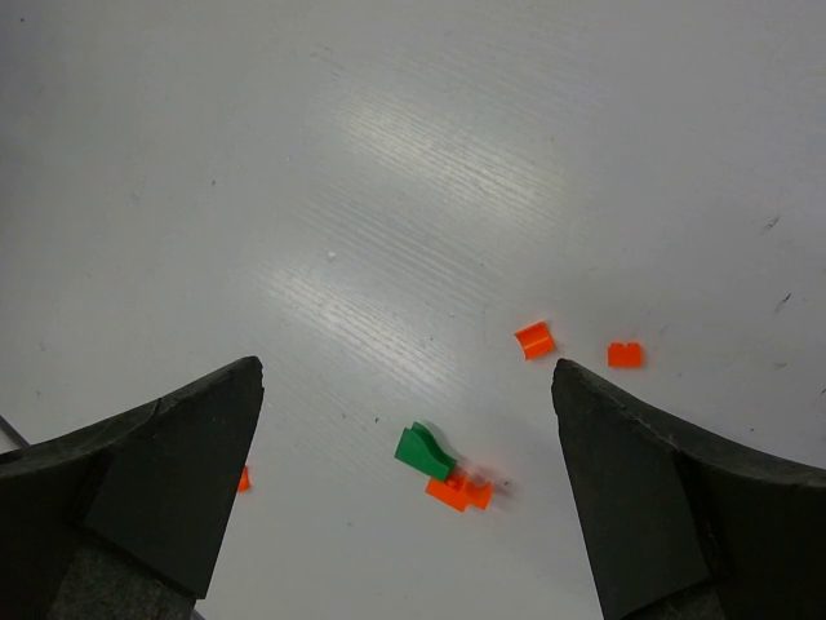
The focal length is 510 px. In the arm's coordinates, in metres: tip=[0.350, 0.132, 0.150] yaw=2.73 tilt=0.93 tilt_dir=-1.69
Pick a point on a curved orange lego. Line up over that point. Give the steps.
Curved orange lego: at (457, 491)
Spot straight below the gripper: (508, 342)
Offset right in the image ≈ -0.024 m
Offset up in the image ≈ -0.080 m
Image right, in the arm's axes = (cos(yaw), sin(yaw)) = (cos(2.73), sin(2.73)) = (-0.916, 0.400)
Image up, in the arm's axes = (-sin(yaw), cos(yaw)) = (-0.400, -0.916)
Move = offset right × image right + offset up × image up = -0.024 × (-0.916, 0.400) + (-0.080) × (-0.400, -0.916) = (0.054, 0.064) m
Target = tip + move = (0.350, 0.132) + (0.054, 0.064) = (0.404, 0.196) m
Length of the move = √(0.054² + 0.064²) = 0.084 m
Already lined up (within 0.02 m)? 0.084 ≥ 0.02, so no
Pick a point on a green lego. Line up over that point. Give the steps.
Green lego: at (417, 451)
Spot straight below the gripper: (508, 342)
Offset right in the image ≈ -0.048 m
Offset up in the image ≈ -0.062 m
Image right, in the arm's axes = (cos(yaw), sin(yaw)) = (cos(2.73), sin(2.73)) = (-0.916, 0.400)
Image up, in the arm's axes = (-sin(yaw), cos(yaw)) = (-0.400, -0.916)
Move = offset right × image right + offset up × image up = -0.048 × (-0.916, 0.400) + (-0.062) × (-0.400, -0.916) = (0.069, 0.038) m
Target = tip + move = (0.350, 0.132) + (0.069, 0.038) = (0.419, 0.170) m
Length of the move = √(0.069² + 0.038²) = 0.079 m
Already lined up (within 0.02 m)? 0.079 ≥ 0.02, so no
